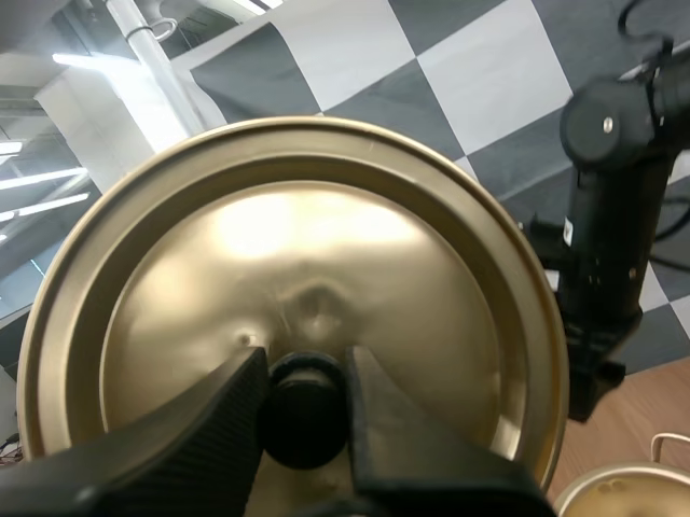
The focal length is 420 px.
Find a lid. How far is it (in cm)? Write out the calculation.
Location: (288, 234)
Edge pixels: (47, 279), (557, 308)
Span in the image = sqrt((557 - 47)**2 + (308 - 279)**2) = 511 px
True span ~ 16.7 cm
Depth = focal length * true span / span in the image = 420 * 16.7 / 511 = 13.7 cm
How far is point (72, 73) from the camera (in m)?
4.01
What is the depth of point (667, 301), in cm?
57.9
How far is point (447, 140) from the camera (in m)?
0.61
